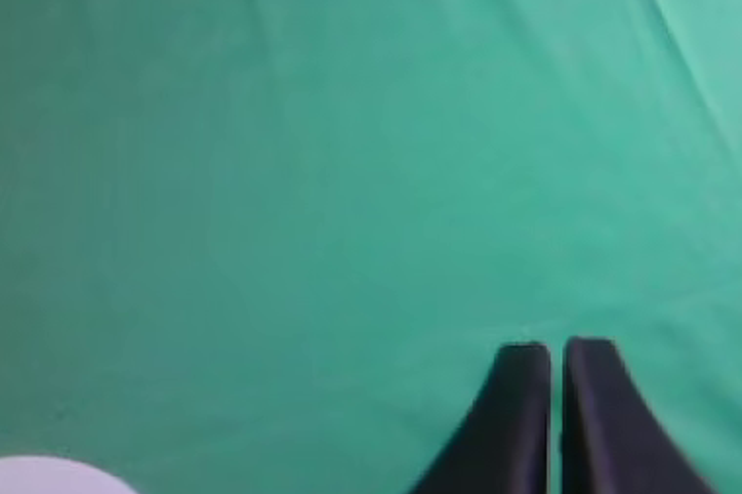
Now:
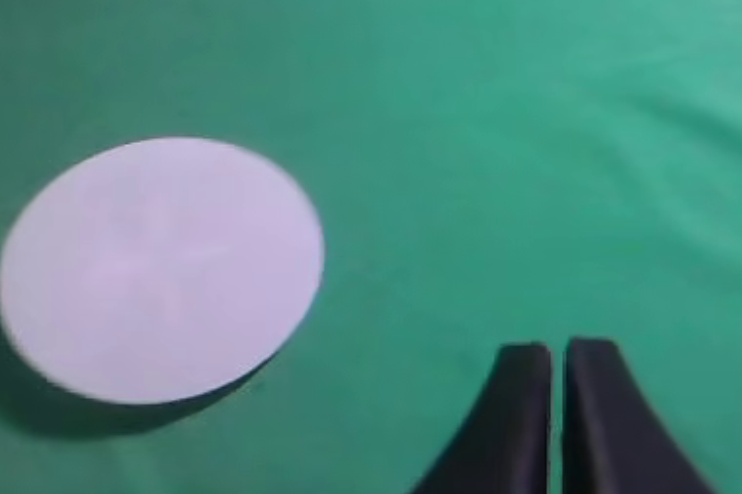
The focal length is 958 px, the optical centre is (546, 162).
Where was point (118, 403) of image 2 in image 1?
out of view
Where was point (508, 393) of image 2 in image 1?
on the gripper
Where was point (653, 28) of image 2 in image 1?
[543, 297]
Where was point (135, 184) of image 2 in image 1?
out of view
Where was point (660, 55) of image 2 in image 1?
[551, 332]
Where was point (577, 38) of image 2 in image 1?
[466, 307]
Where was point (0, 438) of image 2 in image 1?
out of view
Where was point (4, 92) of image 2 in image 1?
out of view
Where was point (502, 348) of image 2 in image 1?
on the gripper
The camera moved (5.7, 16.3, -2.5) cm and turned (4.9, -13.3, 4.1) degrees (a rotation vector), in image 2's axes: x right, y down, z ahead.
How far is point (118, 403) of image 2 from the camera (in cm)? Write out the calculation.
Match in image 1: out of view, so can't triangulate
Estimated depth ≈ 35.4 cm
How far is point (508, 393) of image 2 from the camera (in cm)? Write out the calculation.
Match in image 1: it moves with the camera, so can't triangulate
Estimated depth ≈ 10.1 cm
